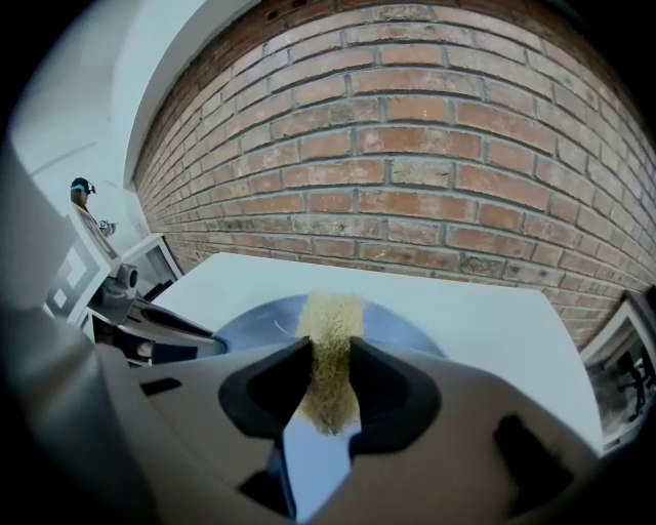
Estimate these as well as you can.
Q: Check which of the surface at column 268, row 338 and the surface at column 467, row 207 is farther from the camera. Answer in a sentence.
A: The more distant is the surface at column 467, row 207.
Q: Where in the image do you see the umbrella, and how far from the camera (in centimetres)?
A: I'd need a view that shows the umbrella, and this one doesn't.
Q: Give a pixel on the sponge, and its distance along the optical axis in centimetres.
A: column 331, row 318, 10.7 cm
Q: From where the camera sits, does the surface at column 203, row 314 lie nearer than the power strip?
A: This image doesn't seem to have a power strip in it.
